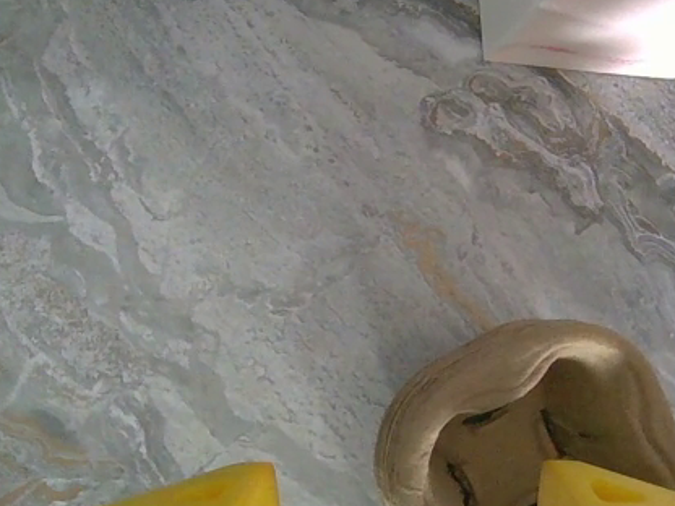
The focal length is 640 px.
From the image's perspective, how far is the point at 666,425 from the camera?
22.2cm

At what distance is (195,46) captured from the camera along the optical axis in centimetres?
28.3

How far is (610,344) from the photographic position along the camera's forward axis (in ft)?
0.727

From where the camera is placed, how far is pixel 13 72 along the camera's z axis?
0.267 m

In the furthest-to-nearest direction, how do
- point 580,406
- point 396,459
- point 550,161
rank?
point 550,161 → point 580,406 → point 396,459

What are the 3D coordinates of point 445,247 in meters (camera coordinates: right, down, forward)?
(0.050, -0.003, 0.292)

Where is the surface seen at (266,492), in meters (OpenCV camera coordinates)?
(-0.009, 0.033, 0.088)

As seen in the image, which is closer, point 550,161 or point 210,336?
point 210,336

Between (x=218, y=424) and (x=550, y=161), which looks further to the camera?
(x=550, y=161)

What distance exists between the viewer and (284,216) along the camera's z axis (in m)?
0.279

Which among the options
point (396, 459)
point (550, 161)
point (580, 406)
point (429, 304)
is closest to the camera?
point (396, 459)

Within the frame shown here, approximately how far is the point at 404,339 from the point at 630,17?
170 millimetres

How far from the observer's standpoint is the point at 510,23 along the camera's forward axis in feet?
0.920

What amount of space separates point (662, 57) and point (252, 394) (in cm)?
25.3

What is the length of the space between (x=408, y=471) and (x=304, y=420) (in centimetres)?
7.3

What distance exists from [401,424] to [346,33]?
0.595 feet

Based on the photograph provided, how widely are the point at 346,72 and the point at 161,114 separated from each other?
0.084 meters

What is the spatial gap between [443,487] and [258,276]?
0.114 m

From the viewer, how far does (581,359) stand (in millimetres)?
227

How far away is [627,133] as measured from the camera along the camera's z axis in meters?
0.321

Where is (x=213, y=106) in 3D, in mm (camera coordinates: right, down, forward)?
(-53, -63, 280)

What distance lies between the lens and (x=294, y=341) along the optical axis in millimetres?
272

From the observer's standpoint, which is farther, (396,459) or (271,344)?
(271,344)
